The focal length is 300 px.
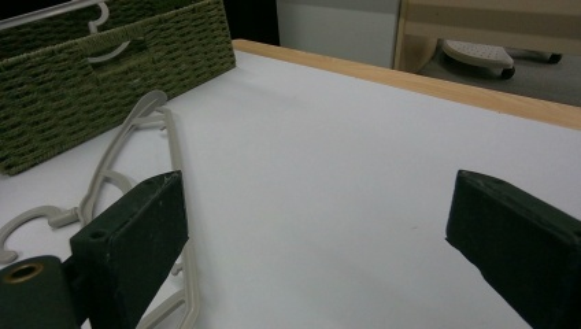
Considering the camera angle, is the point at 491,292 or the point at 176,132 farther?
the point at 176,132

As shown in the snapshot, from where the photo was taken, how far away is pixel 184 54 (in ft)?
1.543

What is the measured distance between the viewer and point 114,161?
37.1cm

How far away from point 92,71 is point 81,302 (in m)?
0.416

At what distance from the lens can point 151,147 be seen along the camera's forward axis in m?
0.385

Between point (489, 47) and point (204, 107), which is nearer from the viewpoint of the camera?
point (204, 107)

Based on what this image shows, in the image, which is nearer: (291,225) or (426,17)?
(291,225)

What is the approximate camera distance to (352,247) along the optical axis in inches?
9.62

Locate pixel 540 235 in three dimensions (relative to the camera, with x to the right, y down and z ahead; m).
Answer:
(0.056, 0.016, 0.066)

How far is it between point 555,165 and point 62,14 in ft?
2.500

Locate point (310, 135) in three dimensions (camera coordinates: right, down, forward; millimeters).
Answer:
(25, -36, 367)

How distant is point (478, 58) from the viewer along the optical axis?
62.34 inches

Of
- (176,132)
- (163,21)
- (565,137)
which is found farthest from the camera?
(163,21)

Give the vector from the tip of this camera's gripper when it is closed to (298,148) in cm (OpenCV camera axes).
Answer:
(0.1, -2.5, 23.7)

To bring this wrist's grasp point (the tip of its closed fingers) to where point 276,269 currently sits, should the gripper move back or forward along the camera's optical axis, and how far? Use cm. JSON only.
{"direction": "forward", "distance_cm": 12.5}

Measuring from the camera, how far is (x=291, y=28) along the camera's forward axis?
167.1 cm

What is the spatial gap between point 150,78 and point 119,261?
1.458 feet

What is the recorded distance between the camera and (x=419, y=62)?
1713 mm

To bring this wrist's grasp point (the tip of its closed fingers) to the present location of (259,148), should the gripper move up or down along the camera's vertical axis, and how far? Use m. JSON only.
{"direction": "up", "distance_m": 0.025}

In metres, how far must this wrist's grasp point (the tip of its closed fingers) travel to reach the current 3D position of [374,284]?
0.145

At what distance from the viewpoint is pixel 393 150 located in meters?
0.330

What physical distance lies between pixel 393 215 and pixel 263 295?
0.427 ft

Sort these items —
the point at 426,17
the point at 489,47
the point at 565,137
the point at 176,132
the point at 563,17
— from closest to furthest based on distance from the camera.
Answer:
the point at 565,137 → the point at 176,132 → the point at 563,17 → the point at 426,17 → the point at 489,47

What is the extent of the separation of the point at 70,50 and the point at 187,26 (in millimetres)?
164

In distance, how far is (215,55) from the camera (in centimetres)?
51.2

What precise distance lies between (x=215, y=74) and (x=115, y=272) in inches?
19.96

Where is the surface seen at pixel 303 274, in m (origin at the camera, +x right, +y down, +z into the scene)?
(0.010, 0.086, 0.230)
